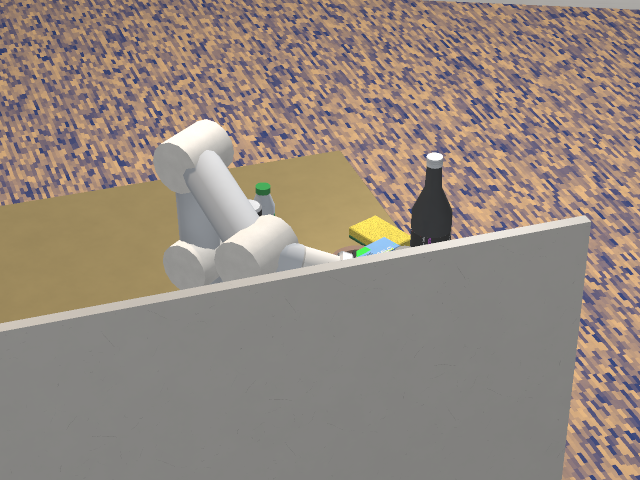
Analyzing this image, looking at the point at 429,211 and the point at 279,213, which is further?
the point at 279,213

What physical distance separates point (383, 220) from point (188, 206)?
1.820 ft

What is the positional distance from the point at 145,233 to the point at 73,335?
1.010m

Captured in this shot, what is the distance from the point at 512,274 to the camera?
2.454 meters

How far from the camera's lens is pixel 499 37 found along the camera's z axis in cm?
576.5

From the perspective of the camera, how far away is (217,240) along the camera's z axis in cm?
287.2

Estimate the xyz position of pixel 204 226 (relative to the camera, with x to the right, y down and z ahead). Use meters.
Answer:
(-0.205, -0.024, 2.837)

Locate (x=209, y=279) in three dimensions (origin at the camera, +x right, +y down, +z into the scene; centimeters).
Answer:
(-19.9, 7.1, 286.7)

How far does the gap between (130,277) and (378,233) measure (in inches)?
19.77

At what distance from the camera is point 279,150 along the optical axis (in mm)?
5034

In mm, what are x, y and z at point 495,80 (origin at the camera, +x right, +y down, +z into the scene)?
(602, -547, 5468)

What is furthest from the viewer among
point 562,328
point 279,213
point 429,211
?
point 279,213

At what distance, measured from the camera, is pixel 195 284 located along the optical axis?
2.872 metres

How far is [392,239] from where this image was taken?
317.6 centimetres

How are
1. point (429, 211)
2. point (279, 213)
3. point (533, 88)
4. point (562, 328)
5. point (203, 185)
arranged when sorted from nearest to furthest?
point (562, 328) < point (203, 185) < point (429, 211) < point (279, 213) < point (533, 88)

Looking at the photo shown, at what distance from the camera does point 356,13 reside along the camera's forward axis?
593.5cm

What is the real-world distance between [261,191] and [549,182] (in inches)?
76.83

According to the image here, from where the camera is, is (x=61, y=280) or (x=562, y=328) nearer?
(x=562, y=328)

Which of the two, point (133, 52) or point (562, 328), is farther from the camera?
point (133, 52)

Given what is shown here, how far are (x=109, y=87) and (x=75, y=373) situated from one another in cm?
322.8

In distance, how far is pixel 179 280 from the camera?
2.893 m

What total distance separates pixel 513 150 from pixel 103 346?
9.718 ft

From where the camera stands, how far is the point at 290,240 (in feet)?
8.612
